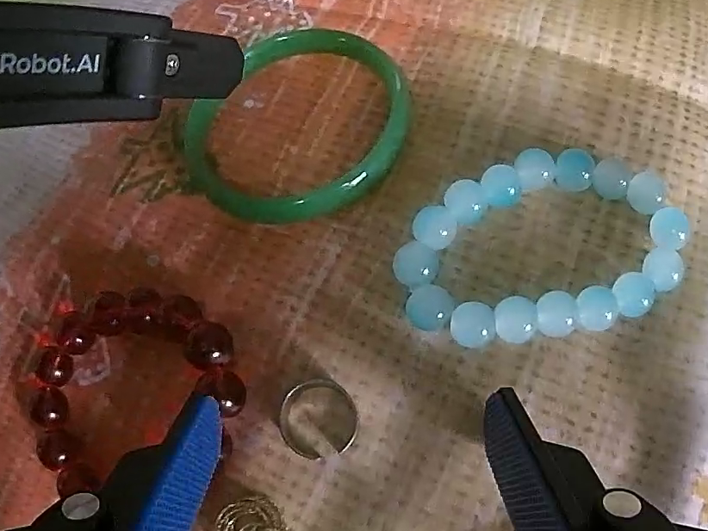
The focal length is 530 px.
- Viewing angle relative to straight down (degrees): 23 deg
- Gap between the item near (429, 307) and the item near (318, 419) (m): 0.024 metres
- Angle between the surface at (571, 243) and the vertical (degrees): 90 deg
